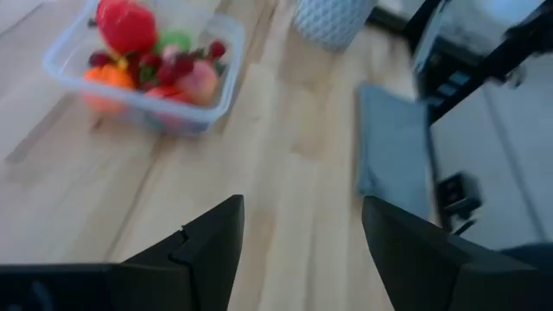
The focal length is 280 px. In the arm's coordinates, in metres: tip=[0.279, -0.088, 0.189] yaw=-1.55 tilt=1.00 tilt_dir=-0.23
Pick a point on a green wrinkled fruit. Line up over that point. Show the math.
Green wrinkled fruit: pixel (174, 37)
Where the gripper would land: (216, 288)
Error right in the picture ≈ -0.094 m
Error up in the picture ≈ 0.255 m
Picture right, in the arm's axes = (cos(yaw), sin(yaw)) = (cos(-1.55), sin(-1.55)) = (0.021, -1.000)
Picture up, in the arm's axes = (-sin(yaw), cos(yaw)) = (1.000, 0.021)
Move = error right × picture right + error up × picture up = -0.094 × (0.021, -1.000) + 0.255 × (1.000, 0.021) = (0.253, 0.099) m
New position = tip + move = (0.279, -0.088) + (0.253, 0.099) = (0.532, 0.011) m
Length of the move = √(0.253² + 0.099²) = 0.272 m
Lined up before moving (within 0.02 m)? 0.272 ≥ 0.02, so no
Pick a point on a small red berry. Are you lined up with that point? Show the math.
Small red berry: pixel (218, 48)
Where the gripper would land: (216, 288)
Error right in the picture ≈ -0.042 m
Error up in the picture ≈ 0.277 m
Picture right, in the arm's axes = (cos(yaw), sin(yaw)) = (cos(-1.55), sin(-1.55)) = (0.021, -1.000)
Picture up, in the arm's axes = (-sin(yaw), cos(yaw)) = (1.000, 0.021)
Move = error right × picture right + error up × picture up = -0.042 × (0.021, -1.000) + 0.277 × (1.000, 0.021) = (0.276, 0.048) m
New position = tip + move = (0.279, -0.088) + (0.276, 0.048) = (0.555, -0.040) m
Length of the move = √(0.276² + 0.048²) = 0.280 m
Lined up (within 0.02 m)? 0.280 ≥ 0.02, so no
